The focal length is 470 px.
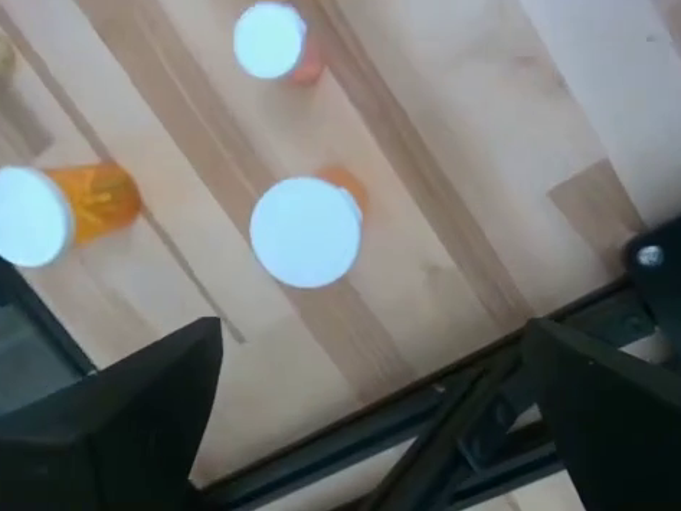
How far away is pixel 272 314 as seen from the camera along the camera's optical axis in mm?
271

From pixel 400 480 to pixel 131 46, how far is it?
244 millimetres

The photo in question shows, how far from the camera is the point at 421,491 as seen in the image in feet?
0.580

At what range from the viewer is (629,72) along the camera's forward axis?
0.207 metres

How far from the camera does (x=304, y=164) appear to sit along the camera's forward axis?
242mm

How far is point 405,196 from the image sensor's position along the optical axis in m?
0.239

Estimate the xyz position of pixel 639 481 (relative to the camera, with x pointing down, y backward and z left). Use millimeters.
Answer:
(37, -77, -49)

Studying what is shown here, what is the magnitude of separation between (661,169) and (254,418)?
260 mm

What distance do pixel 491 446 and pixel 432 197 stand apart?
118 millimetres

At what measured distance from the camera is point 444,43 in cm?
21.5

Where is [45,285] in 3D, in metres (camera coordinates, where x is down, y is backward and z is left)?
(0.019, -0.292, 0.189)

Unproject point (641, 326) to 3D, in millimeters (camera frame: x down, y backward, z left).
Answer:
(33, -221, -142)

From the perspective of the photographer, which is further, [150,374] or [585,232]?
[585,232]

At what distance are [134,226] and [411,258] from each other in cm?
16.0

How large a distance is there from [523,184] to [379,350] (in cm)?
11.7

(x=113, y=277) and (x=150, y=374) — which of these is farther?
(x=113, y=277)

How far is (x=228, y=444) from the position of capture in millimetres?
303

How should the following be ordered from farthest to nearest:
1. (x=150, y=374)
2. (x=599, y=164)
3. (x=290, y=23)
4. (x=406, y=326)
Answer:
(x=406, y=326) → (x=599, y=164) → (x=290, y=23) → (x=150, y=374)

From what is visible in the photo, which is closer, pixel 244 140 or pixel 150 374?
pixel 150 374

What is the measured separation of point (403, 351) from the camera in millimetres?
264

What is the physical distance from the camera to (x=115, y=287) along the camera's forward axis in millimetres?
283

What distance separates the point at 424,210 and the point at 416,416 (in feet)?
0.361

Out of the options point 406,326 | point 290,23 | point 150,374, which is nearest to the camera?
point 150,374
